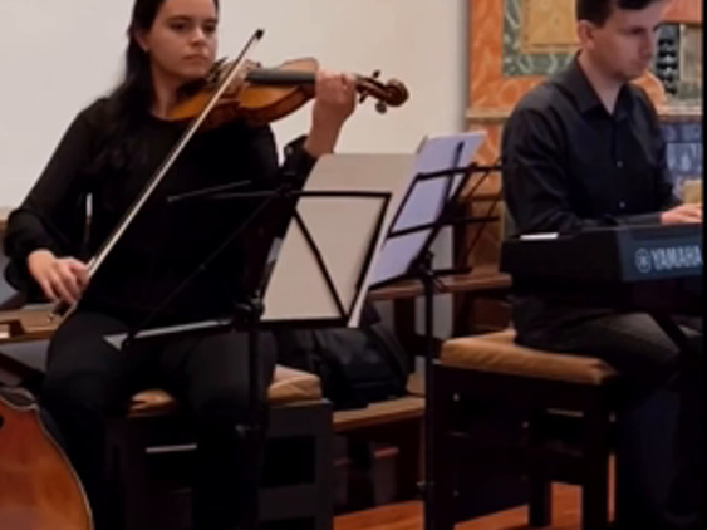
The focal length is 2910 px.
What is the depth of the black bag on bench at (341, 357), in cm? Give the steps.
Opposite edges: (278, 363), (390, 329)
True size ≈ 25.5 cm
Size in pixels = √((390 − 278)² + (363 − 329)²) = 117 px
Depth = focal length × true size ÷ size in pixels = 2910 × 25.5 ÷ 117 = 634.2 cm
